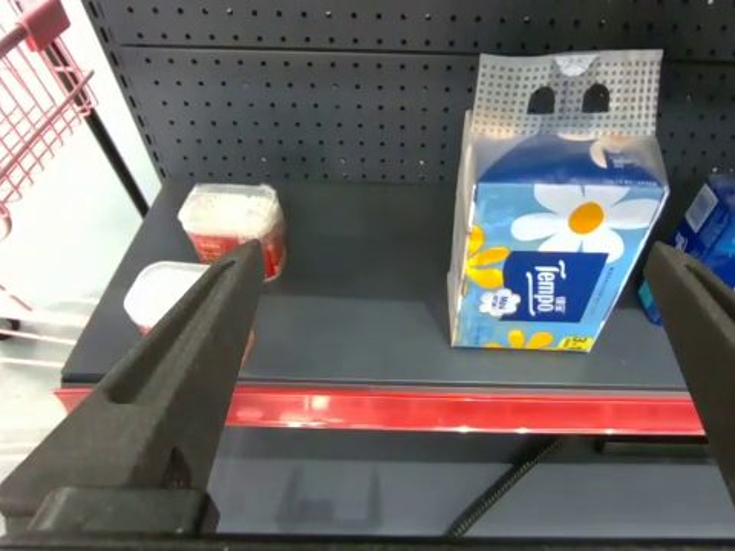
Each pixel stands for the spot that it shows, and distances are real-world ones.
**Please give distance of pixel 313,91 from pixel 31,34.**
26.6 cm

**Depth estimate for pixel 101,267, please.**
125.3 cm

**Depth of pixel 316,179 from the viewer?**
65.0 cm

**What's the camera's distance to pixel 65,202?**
140.7 cm

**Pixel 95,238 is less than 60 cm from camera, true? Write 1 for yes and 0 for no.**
0

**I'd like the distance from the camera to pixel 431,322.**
49.2 cm

